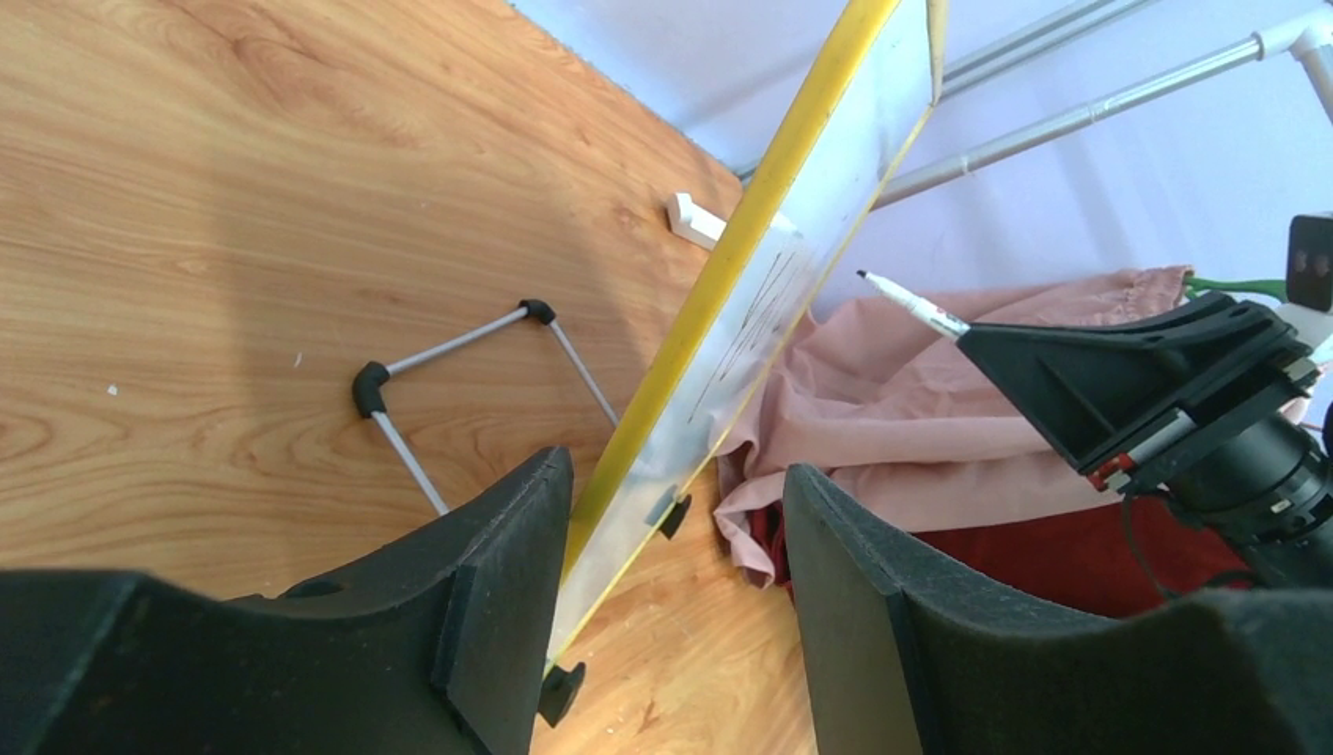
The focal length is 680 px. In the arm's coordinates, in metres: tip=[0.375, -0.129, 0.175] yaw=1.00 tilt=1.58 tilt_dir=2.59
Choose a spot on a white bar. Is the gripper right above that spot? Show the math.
White bar: at (381, 417)
Where the gripper would land: (262, 621)
Error right in the image ~ 0.010 m
Error up in the image ~ 0.091 m
Image right, in the arm's axes = (cos(yaw), sin(yaw)) = (cos(1.00), sin(1.00)) = (0.540, 0.841)
Image up, in the arm's axes = (-sin(yaw), cos(yaw)) = (-0.841, 0.540)
Move = error right * image right + error up * image up = 0.010 * (0.540, 0.841) + 0.091 * (-0.841, 0.540) = (-0.071, 0.058) m
Goal = tip + move = (0.375, -0.129) + (-0.071, 0.058) = (0.304, -0.071) m
Length of the move = sqrt((-0.071)**2 + 0.058**2) = 0.092 m
Lined up (within 0.02 m)? 0.092 >= 0.02, so no
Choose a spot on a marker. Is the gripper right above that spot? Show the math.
Marker: at (918, 305)
Where the gripper would land: (262, 621)
Error right in the image ~ 0.154 m
Error up in the image ~ 0.173 m
Image right, in the arm's axes = (cos(yaw), sin(yaw)) = (cos(1.00), sin(1.00)) = (0.540, 0.841)
Image up, in the arm's axes = (-sin(yaw), cos(yaw)) = (-0.841, 0.540)
Move = error right * image right + error up * image up = 0.154 * (0.540, 0.841) + 0.173 * (-0.841, 0.540) = (-0.062, 0.223) m
Goal = tip + move = (0.375, -0.129) + (-0.062, 0.223) = (0.313, 0.094) m
Length of the move = sqrt((-0.062)**2 + 0.223**2) = 0.231 m
Lined up (within 0.02 m)? 0.231 >= 0.02, so no
